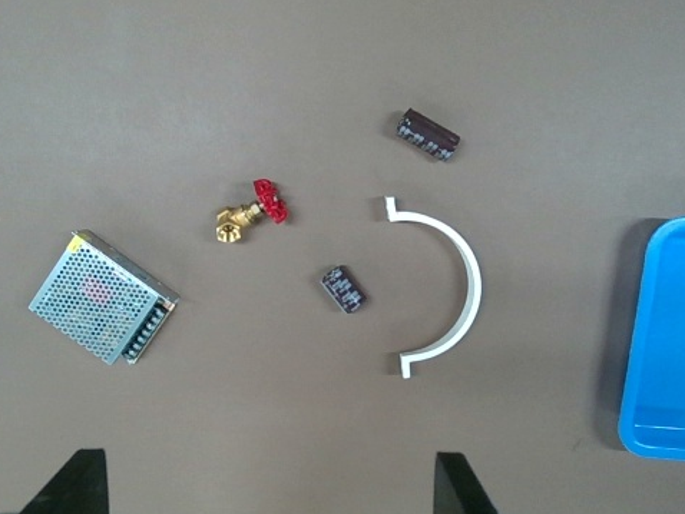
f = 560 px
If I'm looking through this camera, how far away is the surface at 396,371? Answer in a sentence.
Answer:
In camera coordinates, the surface at 396,371 has a depth of 0.634 meters.
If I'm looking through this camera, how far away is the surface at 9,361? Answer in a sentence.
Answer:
In camera coordinates, the surface at 9,361 has a depth of 0.615 meters.
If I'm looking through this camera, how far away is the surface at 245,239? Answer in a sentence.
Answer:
In camera coordinates, the surface at 245,239 has a depth of 0.609 meters.
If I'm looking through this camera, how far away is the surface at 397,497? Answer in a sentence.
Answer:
In camera coordinates, the surface at 397,497 has a depth of 0.652 meters.
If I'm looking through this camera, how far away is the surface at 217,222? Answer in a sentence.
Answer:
In camera coordinates, the surface at 217,222 has a depth of 0.580 meters.
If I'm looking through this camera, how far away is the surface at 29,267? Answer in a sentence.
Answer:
In camera coordinates, the surface at 29,267 has a depth of 0.604 meters.
